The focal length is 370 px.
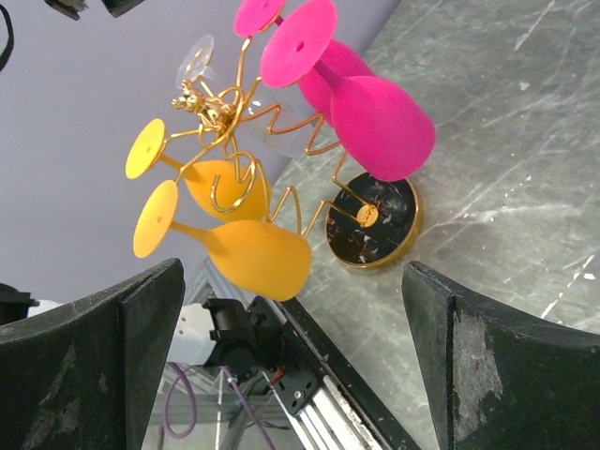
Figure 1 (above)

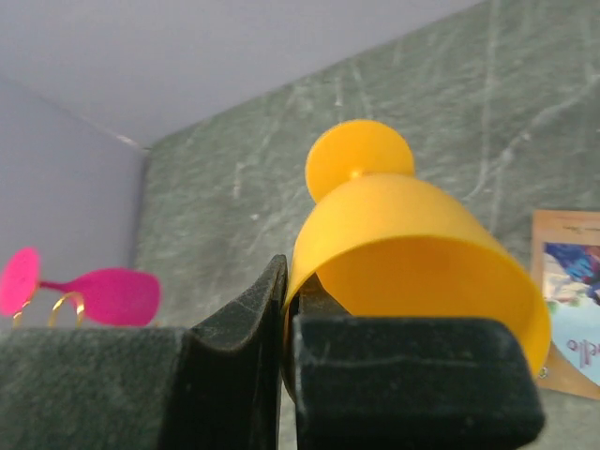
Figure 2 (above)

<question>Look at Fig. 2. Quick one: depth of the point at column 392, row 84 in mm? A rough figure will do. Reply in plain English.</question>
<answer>Roughly 609mm.</answer>
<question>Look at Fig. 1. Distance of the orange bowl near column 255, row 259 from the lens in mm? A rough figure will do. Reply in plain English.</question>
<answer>Approximately 376mm.</answer>
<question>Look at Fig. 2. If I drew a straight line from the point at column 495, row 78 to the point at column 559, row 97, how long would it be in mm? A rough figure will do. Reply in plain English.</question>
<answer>The distance is about 88mm.</answer>
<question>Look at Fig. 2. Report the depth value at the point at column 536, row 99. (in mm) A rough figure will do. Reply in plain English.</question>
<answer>Around 489mm.</answer>
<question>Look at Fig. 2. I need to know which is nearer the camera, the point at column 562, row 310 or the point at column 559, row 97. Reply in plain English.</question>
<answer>The point at column 562, row 310.</answer>
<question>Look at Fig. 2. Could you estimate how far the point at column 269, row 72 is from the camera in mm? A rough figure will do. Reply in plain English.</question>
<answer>Roughly 704mm.</answer>
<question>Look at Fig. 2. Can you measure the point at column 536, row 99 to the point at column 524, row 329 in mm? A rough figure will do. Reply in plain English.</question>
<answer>479mm or so.</answer>
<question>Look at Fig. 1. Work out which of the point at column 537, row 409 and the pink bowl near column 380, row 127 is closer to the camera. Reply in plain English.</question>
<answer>The point at column 537, row 409.</answer>
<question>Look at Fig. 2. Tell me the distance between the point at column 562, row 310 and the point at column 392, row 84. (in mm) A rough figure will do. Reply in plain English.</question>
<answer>410mm or so.</answer>
